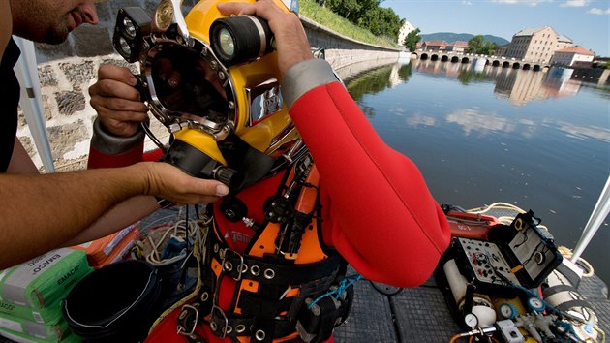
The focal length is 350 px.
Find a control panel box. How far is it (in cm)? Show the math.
Position in the image: (508, 257)
Edge pixels: (458, 265), (556, 247)
Size in the image = sqrt((556 - 458)**2 + (265 - 247)**2) = 100 px
Physical size ~ 37.2 cm
Distance = focal length * physical size / size in the image = 350 * 37.2 / 100 = 130.2 cm
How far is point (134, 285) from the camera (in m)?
1.001
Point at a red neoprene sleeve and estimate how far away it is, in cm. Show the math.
Position in the image: (370, 193)
Edge pixels: (310, 90), (422, 282)
Size in the image = sqrt((422 - 310)**2 + (282 - 90)**2) = 222 px
Physical size ~ 35.4 cm
Distance = focal length * physical size / size in the image = 350 * 35.4 / 222 = 55.8 cm
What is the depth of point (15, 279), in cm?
90.3
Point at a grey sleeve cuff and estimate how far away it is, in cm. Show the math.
Position in the image: (306, 78)
Edge pixels: (282, 92), (330, 66)
Size in the image = sqrt((330 - 282)**2 + (92 - 66)**2) = 55 px
Physical size ~ 8.9 cm
Distance = focal length * physical size / size in the image = 350 * 8.9 / 55 = 56.6 cm
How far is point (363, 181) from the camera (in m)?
0.546
